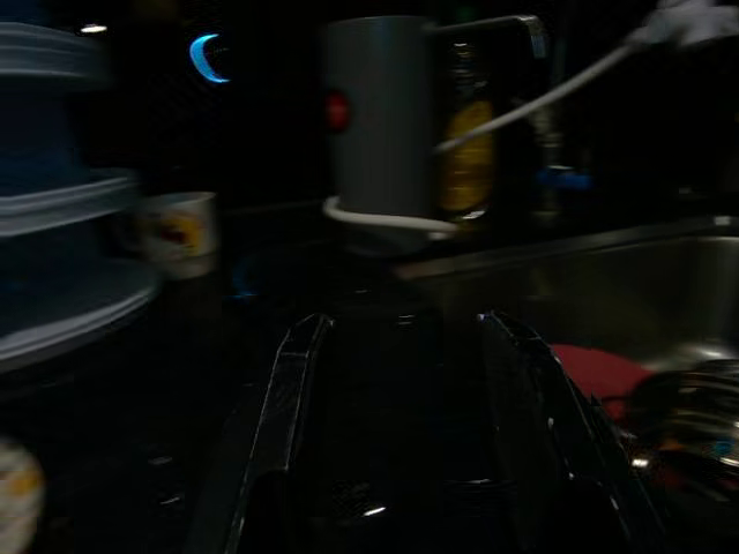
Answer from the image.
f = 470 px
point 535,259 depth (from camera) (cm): 59.7
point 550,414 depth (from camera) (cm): 7.1
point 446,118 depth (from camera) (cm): 59.4
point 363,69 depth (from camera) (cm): 47.6
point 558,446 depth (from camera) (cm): 6.7
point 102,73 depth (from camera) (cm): 38.6
